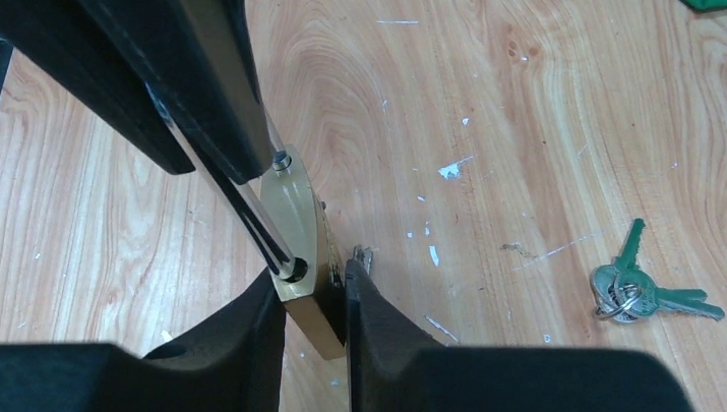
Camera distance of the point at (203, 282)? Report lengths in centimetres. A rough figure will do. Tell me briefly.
The distance between the lens and the point at (203, 282) is 18 centimetres.
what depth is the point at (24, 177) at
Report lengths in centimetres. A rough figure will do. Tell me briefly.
Along the camera's viewing axis, the point at (24, 177) is 20 centimetres out.
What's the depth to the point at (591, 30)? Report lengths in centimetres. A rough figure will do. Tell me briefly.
From where the picture was taken, the point at (591, 30) is about 24 centimetres away.
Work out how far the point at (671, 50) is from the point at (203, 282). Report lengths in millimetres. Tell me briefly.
Straight-line distance, the point at (671, 50) to the point at (203, 282): 258 millimetres.
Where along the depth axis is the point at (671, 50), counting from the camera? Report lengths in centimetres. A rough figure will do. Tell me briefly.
The estimated depth of the point at (671, 50) from the camera is 24 centimetres.
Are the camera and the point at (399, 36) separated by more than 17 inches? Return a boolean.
False
